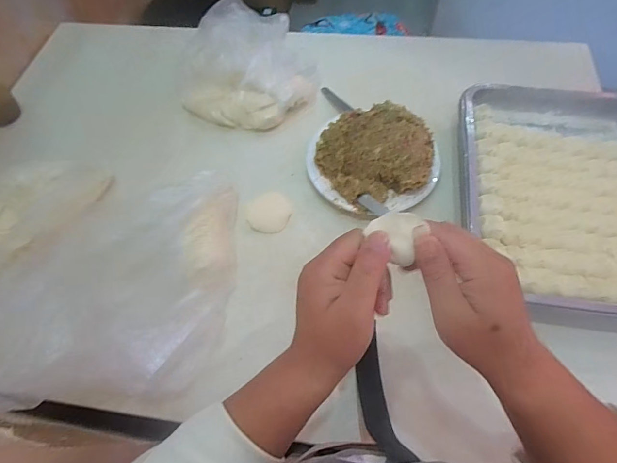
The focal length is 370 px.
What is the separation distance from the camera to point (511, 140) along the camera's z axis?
1.962 ft

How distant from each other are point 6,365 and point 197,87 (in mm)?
540

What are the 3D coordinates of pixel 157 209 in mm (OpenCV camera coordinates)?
(-222, -32, 539)

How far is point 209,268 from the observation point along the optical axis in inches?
21.28

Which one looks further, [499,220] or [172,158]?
[172,158]

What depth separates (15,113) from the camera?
724 mm

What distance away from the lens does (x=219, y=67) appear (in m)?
0.689

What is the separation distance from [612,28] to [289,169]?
2.084 metres

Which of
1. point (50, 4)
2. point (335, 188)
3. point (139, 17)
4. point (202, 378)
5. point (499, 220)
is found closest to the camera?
point (202, 378)

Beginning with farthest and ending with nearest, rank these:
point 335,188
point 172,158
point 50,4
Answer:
point 50,4 > point 172,158 > point 335,188

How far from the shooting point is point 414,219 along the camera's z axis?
0.820 ft

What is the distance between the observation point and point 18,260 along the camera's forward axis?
1.889 ft

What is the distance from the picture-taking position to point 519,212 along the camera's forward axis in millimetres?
545

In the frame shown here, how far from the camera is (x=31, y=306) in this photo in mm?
385

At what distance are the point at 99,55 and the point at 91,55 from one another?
0.056 feet

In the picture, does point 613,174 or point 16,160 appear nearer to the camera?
point 613,174

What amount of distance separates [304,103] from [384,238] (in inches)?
21.33

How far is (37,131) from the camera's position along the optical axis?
69.6 cm

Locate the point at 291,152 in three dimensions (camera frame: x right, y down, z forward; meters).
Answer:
(-0.031, -0.143, 0.666)

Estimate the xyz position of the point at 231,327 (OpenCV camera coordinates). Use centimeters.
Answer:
(-10.9, 13.5, 51.7)

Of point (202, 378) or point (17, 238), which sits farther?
point (17, 238)

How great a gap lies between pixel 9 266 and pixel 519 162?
0.817 metres

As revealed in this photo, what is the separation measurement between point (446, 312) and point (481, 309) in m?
0.022
